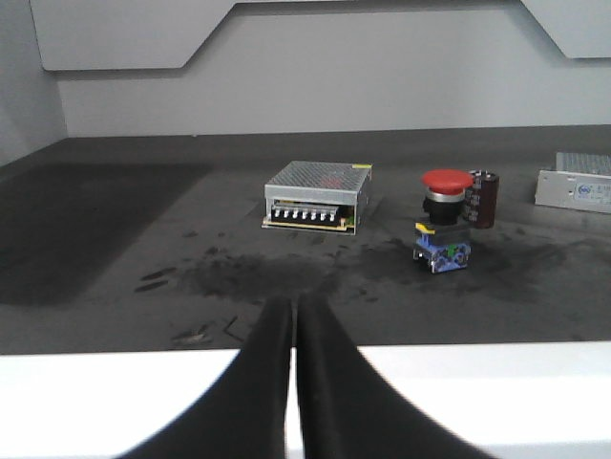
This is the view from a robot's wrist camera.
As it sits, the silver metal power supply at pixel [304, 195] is 4.1 centimeters tall.
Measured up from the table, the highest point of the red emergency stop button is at 7.7 centimeters.
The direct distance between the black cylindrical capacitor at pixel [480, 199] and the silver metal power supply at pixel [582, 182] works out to 12.8 centimeters.
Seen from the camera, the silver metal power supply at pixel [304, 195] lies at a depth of 47.4 centimeters.
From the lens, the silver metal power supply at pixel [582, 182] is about 49.8 centimeters away.
